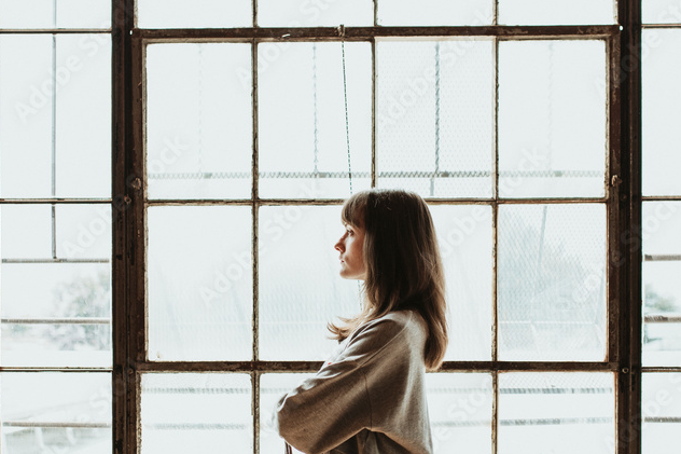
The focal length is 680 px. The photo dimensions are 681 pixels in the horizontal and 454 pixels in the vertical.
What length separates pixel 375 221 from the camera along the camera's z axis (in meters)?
1.43

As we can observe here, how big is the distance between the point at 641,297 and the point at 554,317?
10.1 inches

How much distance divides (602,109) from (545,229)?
0.39m

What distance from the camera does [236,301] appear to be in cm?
202

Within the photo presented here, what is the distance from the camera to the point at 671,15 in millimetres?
1979

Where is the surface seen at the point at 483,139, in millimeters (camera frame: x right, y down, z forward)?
(418, -254, 1991)

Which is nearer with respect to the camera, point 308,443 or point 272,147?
point 308,443

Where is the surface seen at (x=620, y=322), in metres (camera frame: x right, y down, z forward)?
(0.81, 0.28, 1.94)

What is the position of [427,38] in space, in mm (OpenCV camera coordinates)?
(254, -550, 2002)

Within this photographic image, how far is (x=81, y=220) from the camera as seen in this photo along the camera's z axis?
2045 millimetres

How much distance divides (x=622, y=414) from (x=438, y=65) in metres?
1.15

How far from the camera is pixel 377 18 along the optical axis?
2.01 metres

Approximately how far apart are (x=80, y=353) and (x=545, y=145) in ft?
4.92

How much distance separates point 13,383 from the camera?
80.5 inches

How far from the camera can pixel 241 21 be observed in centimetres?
204

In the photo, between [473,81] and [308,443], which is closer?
[308,443]

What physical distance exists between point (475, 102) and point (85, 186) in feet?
3.85

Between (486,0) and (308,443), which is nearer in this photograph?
(308,443)

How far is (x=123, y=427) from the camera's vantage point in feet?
6.59

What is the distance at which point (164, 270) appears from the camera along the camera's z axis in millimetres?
2034

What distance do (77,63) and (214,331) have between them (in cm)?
89
